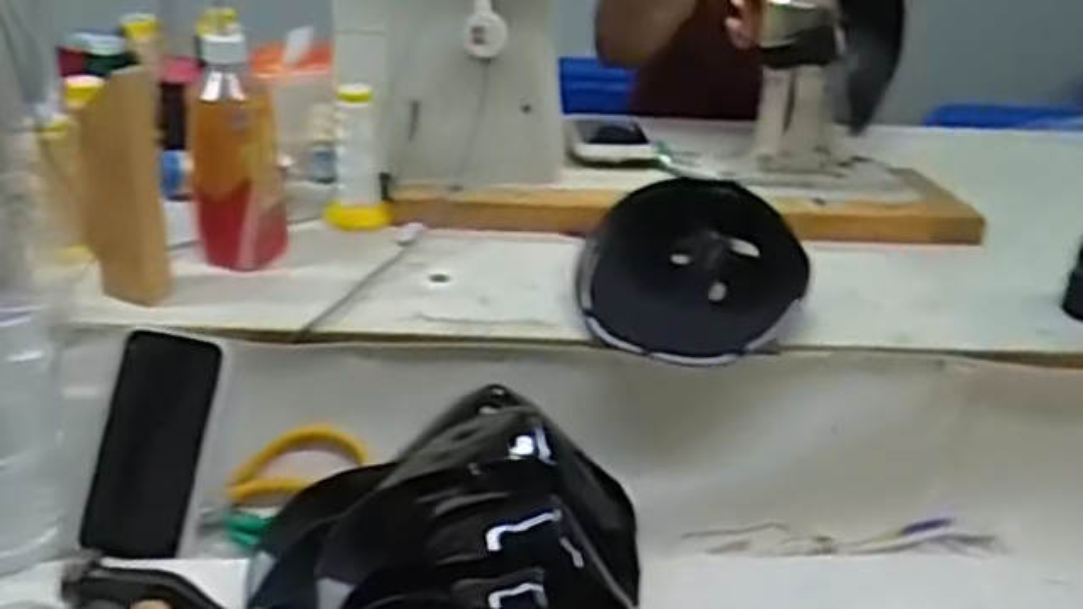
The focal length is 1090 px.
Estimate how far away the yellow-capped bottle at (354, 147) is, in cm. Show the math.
Edges: (358, 83), (357, 230)
Real size parallel to the image plane ≈ 12.7 cm
Size in pixels = sqrt((358 - 357)^2 + (230 - 83)^2) = 147 px
Depth = focal length * real size / size in pixels = 1090 * 12.7 / 147 = 94.2 cm
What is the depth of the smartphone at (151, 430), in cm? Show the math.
Edges: (177, 335), (125, 559)
Real size parallel to the image plane ≈ 16.2 cm
Size in pixels = sqrt((177 - 125)^2 + (559 - 335)^2) = 230 px
Depth = focal length * real size / size in pixels = 1090 * 16.2 / 230 = 76.8 cm
